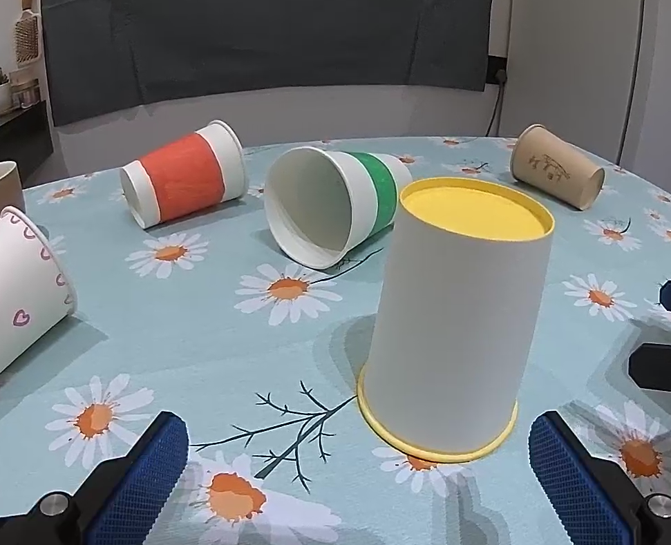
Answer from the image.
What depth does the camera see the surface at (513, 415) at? 16.4 centimetres, roughly.
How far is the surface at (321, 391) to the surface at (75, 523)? It comes to 13.1 centimetres.
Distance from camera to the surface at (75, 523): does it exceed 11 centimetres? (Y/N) N
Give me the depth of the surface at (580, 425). Close to 16.1 centimetres.
